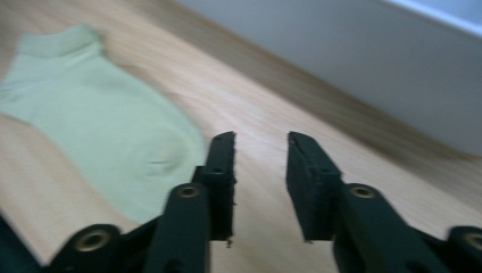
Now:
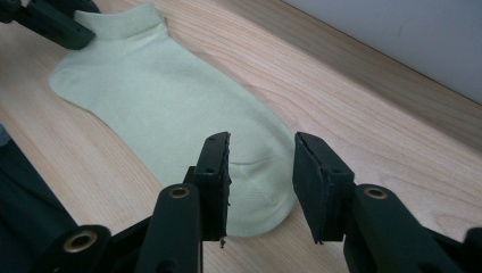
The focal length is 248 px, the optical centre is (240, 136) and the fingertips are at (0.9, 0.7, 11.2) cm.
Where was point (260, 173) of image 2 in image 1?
[175, 169]
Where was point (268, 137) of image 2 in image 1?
[183, 138]
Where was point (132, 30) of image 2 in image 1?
[68, 48]
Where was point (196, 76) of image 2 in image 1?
[124, 88]
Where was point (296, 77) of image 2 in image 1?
[213, 84]
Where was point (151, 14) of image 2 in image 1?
[86, 33]
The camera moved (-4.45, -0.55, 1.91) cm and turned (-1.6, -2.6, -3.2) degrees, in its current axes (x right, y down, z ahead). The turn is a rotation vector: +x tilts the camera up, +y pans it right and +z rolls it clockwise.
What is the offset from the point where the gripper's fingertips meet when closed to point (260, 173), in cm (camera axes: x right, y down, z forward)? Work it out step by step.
In image 1: (175, 169)
Lens distortion: small
Corrected for the turn = (175, 169) rotated by (1.6, 2.6, 3.2) degrees = (186, 158)
Disparity in x = 186 - 260 = -74 px
Pixels from centre = 186 - 240 = -54 px
Depth = (focal length * move right - pixels from centre * move ahead) / disparity = (248 * (-4.45) - (-54) * 1.91) / (-74) = (-1103.6 - (-103.14)) / (-74) = -1000.46 / (-74) = 13.5 cm
Right of the camera = (x - centre x) * depth / focal length = (260 - 240) * 13.5 / 248 = 1.1 cm
Down from the camera = (y - centre y) * depth / focal length = (173 - 136) * 13.5 / 248 = 2.0 cm
Offset = (right, down, depth) - fingertips = (1.1, 2.0, 13.5) - (0.9, 0.7, 11.2) = (0.2, 1.3, 2.3) cm
Between the fingers? no
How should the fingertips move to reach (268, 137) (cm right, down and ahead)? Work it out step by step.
In image 1: (183, 138)
Lens distortion: small
Corrected for the turn = (183, 138) rotated by (1.6, 2.6, 3.2) degrees = (195, 128)
Disparity in x = 195 - 268 = -73 px
Pixels from centre = 195 - 240 = -45 px
Depth = (focal length * move right - pixels from centre * move ahead) / disparity = (248 * (-4.45) - (-45) * 1.91) / (-73) = (-1103.6 - (-85.95)) / (-73) = -1017.65 / (-73) = 13.9 cm
Right of the camera = (x - centre x) * depth / focal length = (268 - 240) * 13.9 / 248 = 1.6 cm
Down from the camera = (y - centre y) * depth / focal length = (137 - 136) * 13.9 / 248 = 0.1 cm
Offset = (right, down, depth) - fingertips = (1.6, 0.1, 13.9) - (0.9, 0.7, 11.2) = (0.7, -0.6, 2.7) cm
Between the fingers? no
